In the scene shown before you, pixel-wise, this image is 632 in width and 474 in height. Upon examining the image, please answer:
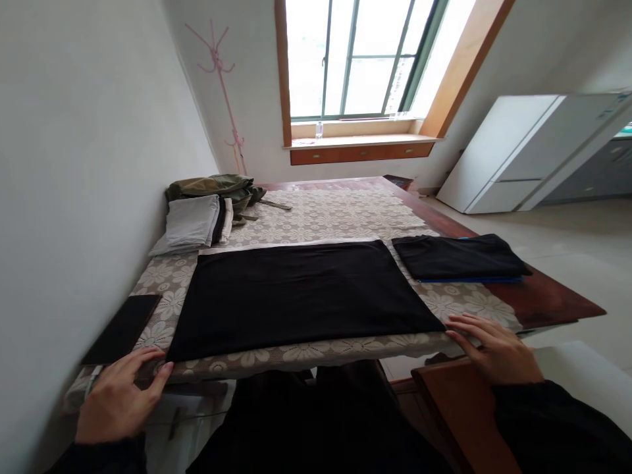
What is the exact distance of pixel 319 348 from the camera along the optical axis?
385mm

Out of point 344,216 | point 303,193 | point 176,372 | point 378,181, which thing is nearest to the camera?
point 176,372

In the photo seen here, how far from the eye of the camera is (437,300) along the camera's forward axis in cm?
49.6

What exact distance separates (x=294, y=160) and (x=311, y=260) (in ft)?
5.96

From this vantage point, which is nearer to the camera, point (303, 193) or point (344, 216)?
point (344, 216)

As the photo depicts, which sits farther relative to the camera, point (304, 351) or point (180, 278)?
point (180, 278)

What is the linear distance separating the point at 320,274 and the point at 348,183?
0.79 metres

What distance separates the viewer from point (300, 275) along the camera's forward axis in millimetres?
510

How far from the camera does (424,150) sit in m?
2.38

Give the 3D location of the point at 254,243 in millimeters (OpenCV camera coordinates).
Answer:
(-200, 27, 635)

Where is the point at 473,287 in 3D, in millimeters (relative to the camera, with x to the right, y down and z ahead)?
(370, 158, 543)

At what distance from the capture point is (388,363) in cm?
112.8

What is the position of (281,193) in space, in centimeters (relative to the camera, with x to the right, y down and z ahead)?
(-17.0, -27.7, 96.5)

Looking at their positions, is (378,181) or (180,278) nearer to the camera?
(180,278)

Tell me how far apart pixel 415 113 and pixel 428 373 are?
3045 mm

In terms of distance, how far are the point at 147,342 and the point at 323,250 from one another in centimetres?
47.3

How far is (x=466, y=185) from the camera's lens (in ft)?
7.58

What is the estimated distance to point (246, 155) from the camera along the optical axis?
171.0 centimetres

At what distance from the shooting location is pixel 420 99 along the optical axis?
2.44 m

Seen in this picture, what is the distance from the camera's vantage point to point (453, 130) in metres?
2.17

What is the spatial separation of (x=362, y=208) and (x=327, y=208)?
5.51 inches

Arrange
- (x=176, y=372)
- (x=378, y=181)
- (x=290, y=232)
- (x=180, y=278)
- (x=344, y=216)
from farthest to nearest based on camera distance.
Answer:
(x=378, y=181)
(x=344, y=216)
(x=290, y=232)
(x=180, y=278)
(x=176, y=372)

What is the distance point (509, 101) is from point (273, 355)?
98.71 inches
